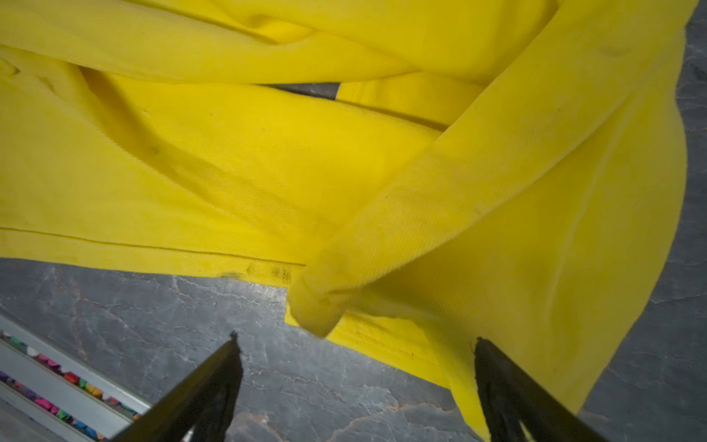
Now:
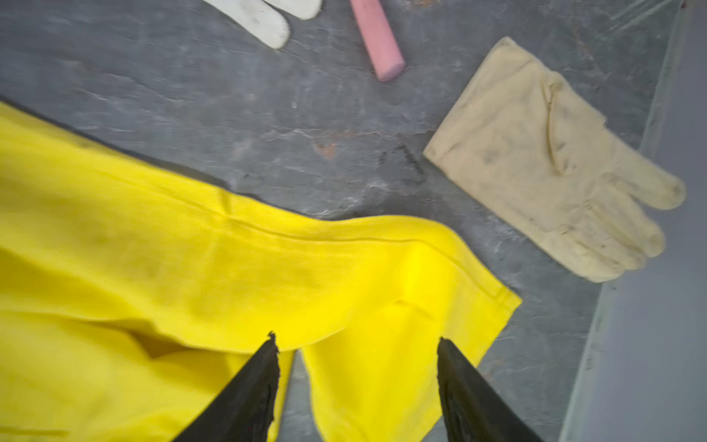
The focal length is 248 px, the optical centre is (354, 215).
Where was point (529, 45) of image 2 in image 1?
out of view
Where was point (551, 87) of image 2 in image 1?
out of view
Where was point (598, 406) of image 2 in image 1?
out of view
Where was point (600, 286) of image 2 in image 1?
out of view
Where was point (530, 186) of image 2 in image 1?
out of view
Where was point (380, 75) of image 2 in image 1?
out of view
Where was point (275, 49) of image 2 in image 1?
out of view
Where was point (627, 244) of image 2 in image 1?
out of view
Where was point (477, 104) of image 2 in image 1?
out of view
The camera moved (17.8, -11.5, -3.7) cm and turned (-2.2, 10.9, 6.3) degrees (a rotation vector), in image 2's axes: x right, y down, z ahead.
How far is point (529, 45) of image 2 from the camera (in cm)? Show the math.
Match in image 1: out of view, so can't triangulate
Estimated depth ≈ 24.5 cm
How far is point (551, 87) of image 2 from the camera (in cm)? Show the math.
Match in image 1: out of view, so can't triangulate
Estimated depth ≈ 23.8 cm
